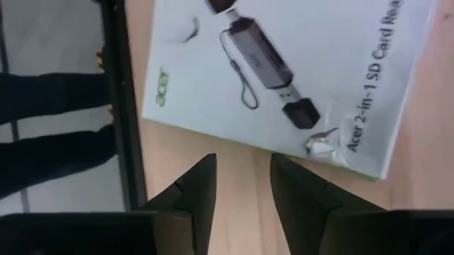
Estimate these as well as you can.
**In the eye-in-hand camera, how far vertically is the metal frame rail at 117,106 from the gripper's approach line? (Unit: centimetres) Use a full sentence.**
In the wrist view, the vertical jog that puts the tool tip in line with the metal frame rail at 117,106 is 1.6 cm up.

**How far do the arm's fingertips sit from the card at 284,78? (Unit: centimetres) Use a full sentence.**
The card at 284,78 is located 4.5 cm from the end effector's fingertips.

**What advance is still needed to bring the fingertips level with the metal frame rail at 117,106? (Unit: centimetres) Use a full sentence.**
Measured along the approach axis, the fingertips are short of the metal frame rail at 117,106 by 4.8 cm.

